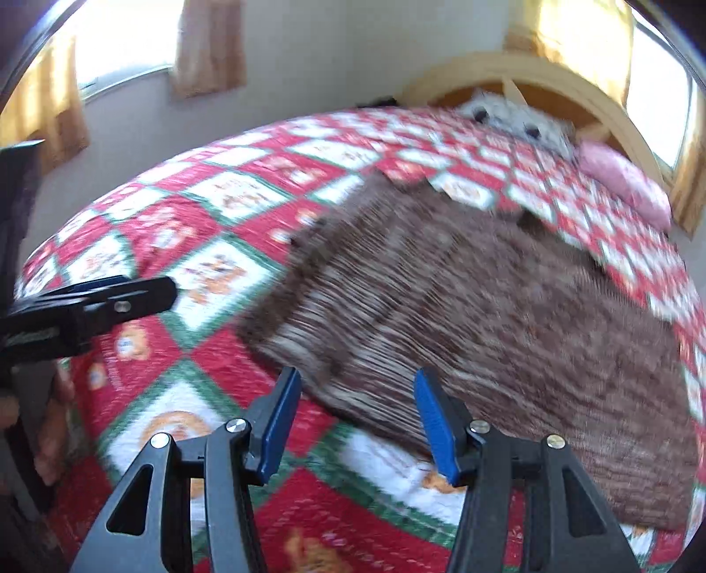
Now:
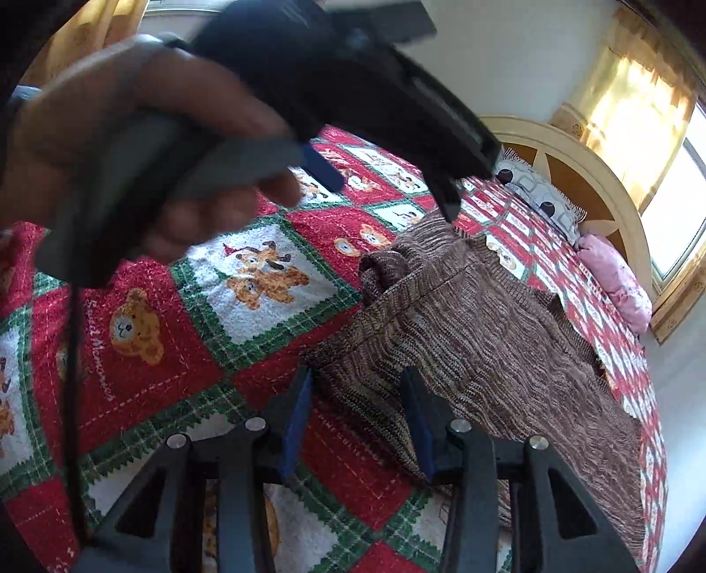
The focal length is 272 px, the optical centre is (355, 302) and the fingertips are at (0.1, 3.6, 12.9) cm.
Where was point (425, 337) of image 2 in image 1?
[338, 285]
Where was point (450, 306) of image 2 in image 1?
[371, 251]
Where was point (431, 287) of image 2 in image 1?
[345, 240]
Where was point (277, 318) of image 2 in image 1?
[219, 305]
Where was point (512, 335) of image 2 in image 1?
[460, 260]
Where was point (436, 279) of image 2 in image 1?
[351, 231]
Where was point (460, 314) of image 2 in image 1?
[381, 254]
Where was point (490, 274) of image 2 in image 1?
[432, 210]
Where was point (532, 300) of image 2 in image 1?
[492, 221]
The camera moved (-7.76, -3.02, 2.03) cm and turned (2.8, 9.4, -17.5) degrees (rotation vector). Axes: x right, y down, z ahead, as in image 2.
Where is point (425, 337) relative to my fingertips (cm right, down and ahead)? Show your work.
In image 1: (338, 285)
Lens distortion: small
Without the rotation = (338, 285) rotated by (-2.8, -9.4, 17.5) degrees = (297, 287)
Disparity in x = 297 - 425 = -128 px
Pixels from centre = 297 - 355 = -58 px
Depth = (focal length × move right - pixels from centre × move ahead) / disparity = (272 × (-7.76) - (-58) × 2.03) / (-128) = (-2110.72 - (-117.74)) / (-128) = -1992.98 / (-128) = 15.6 cm
Right of the camera ≈ 4.1 cm
Down from the camera ≈ 2.1 cm
Offset = (right, down, depth) - fingertips = (4.1, 2.1, 15.6) - (0.1, 3.6, 12.9) = (4.0, -1.5, 2.7) cm
Would closing now pinch that exact spot? no
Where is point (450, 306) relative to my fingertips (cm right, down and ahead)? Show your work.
In image 1: (371, 251)
Lens distortion: small
Without the rotation = (371, 251) rotated by (-2.8, -9.4, 17.5) degrees = (340, 265)
Disparity in x = 340 - 450 = -110 px
Pixels from centre = 340 - 355 = -15 px
Depth = (focal length × move right - pixels from centre × move ahead) / disparity = (272 × (-7.76) - (-15) × 2.03) / (-110) = (-2110.72 - (-30.45)) / (-110) = -2080.27 / (-110) = 18.9 cm
Right of the camera ≈ 6.9 cm
Down from the camera ≈ 0.2 cm
Offset = (right, down, depth) - fingertips = (6.9, 0.2, 18.9) - (0.1, 3.6, 12.9) = (6.8, -3.4, 6.0) cm
Would closing now pinch that exact spot? no
